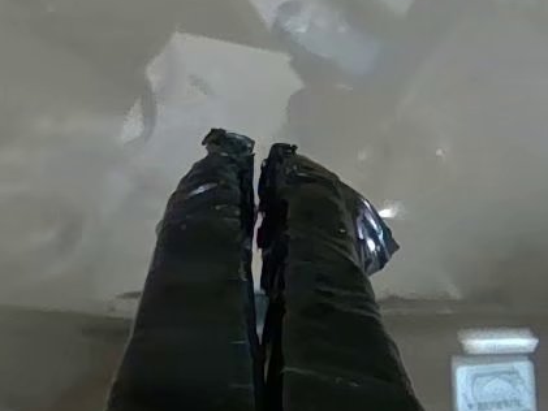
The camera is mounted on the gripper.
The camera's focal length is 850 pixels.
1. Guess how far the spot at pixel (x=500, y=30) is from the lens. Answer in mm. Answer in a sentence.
That's 633 millimeters.
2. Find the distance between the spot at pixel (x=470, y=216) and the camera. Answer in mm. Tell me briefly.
787 millimeters.
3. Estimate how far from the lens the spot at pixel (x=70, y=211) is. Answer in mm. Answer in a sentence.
I'd say 582 millimeters.
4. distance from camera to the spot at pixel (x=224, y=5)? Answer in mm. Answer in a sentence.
I'd say 517 millimeters.
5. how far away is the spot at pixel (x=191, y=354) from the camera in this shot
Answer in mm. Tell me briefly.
Around 100 millimeters.
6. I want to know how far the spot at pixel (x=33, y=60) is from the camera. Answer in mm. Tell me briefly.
485 millimeters from the camera.
